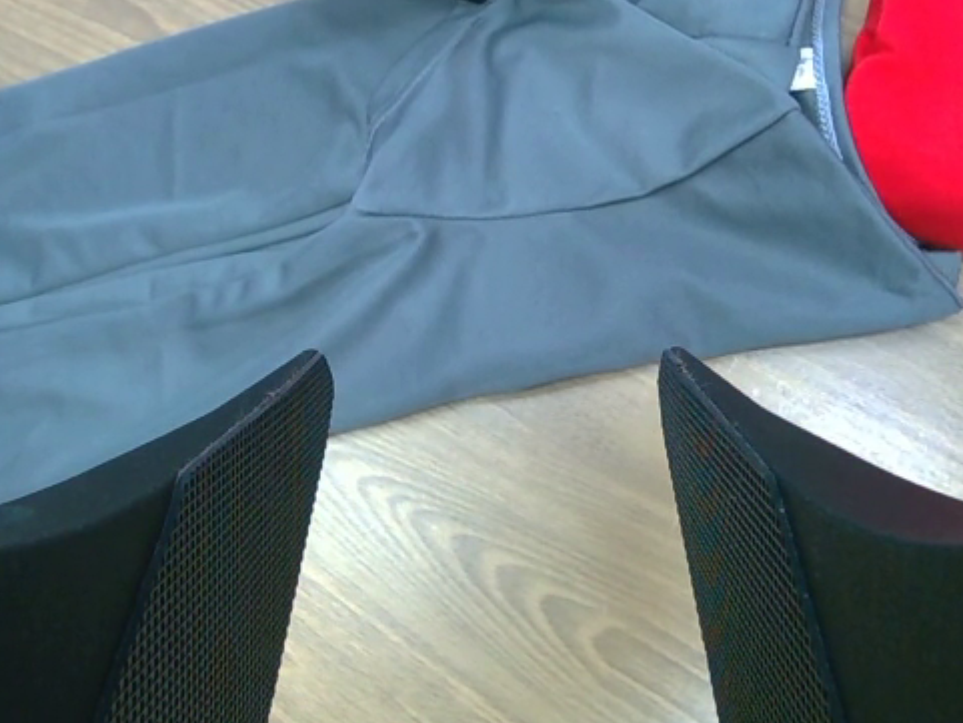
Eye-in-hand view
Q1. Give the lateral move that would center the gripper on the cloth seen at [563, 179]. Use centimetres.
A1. right: 2.4

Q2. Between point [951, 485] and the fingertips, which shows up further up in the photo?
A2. The fingertips.

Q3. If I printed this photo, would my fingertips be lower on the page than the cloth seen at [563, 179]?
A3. Yes.

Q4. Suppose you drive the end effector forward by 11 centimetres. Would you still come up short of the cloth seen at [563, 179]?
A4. Yes.

